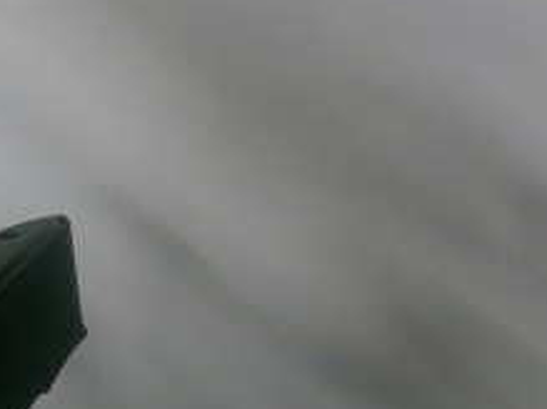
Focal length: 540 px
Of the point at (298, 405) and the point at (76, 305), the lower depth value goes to the point at (76, 305).
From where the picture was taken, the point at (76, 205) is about 11.9 cm away.
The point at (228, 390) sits 11.8 cm from the camera.
